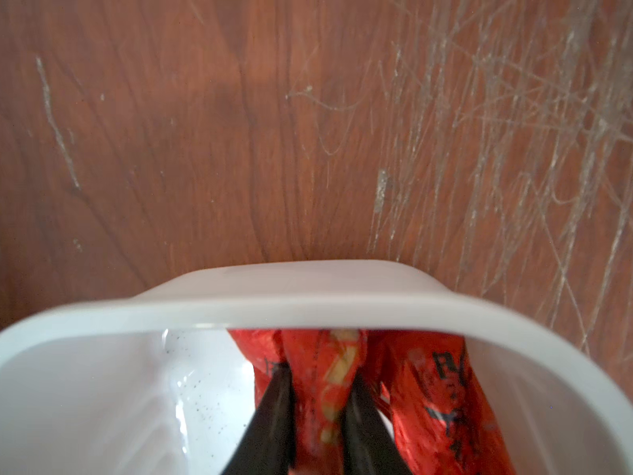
[request] How far is the surface at column 149, row 186 from the red tea bag at column 321, row 371?
[reply] ~0.101 m
[request] I need to know which of the surface at column 23, row 294 and the red tea bag at column 321, row 371 is farther from the camera.
[reply] The farther one is the surface at column 23, row 294.
[request] how far between the surface at column 365, row 95 and the surface at column 65, row 66
[reply] 0.121 m
[request] Depth to the surface at column 65, row 66, please.
[reply] Somewhere near 0.108 m.
[request] The surface at column 214, row 135 and the surface at column 23, row 294: distance?
[reply] That's roughly 0.123 m.
[request] what depth is the surface at column 365, row 95 at
[reply] Its depth is about 0.101 m.
[request] Work out how far the surface at column 214, row 135 is from the camera's viewpoint.
[reply] Maybe 0.109 m.
[request] What is the distance between the camera and the surface at column 191, row 175?
[reply] Looks like 0.113 m.
